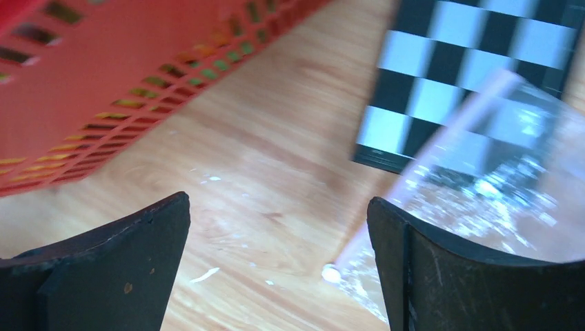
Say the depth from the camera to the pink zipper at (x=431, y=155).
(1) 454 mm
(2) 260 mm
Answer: (2)
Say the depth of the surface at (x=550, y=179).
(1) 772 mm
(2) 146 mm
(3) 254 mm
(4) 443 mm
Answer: (3)
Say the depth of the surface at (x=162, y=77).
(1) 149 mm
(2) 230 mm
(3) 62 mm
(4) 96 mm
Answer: (2)
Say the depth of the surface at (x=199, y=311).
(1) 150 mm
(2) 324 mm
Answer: (2)
